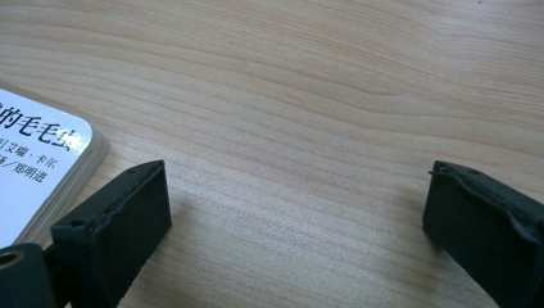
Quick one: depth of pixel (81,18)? 15 cm.
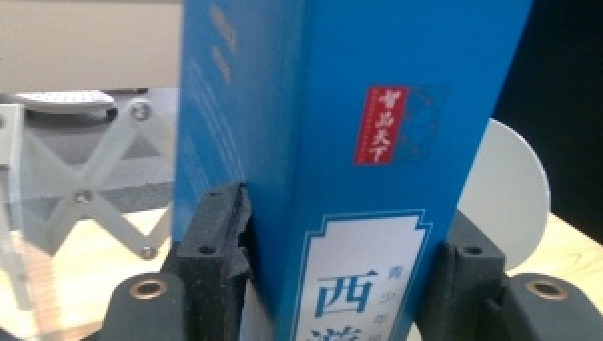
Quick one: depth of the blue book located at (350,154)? 7 cm.
